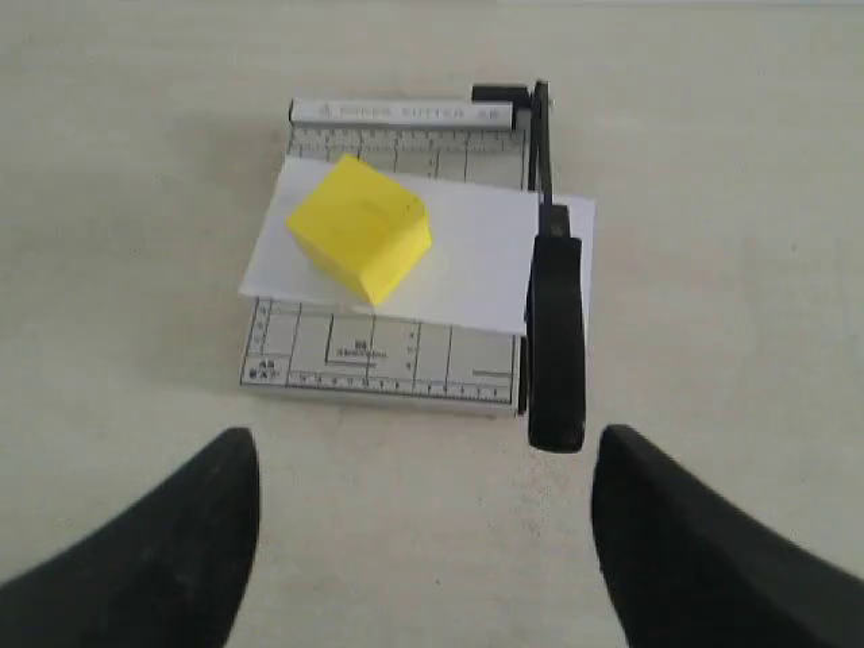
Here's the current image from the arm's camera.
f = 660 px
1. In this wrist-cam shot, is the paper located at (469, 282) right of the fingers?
yes
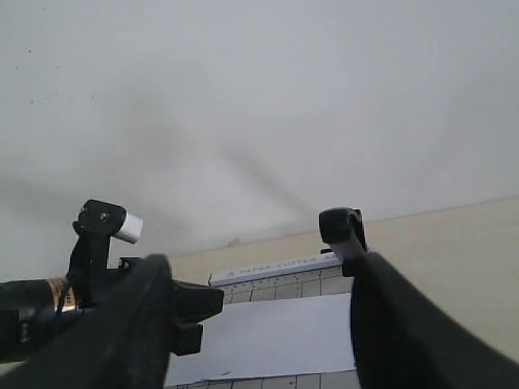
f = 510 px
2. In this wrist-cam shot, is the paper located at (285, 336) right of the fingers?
yes
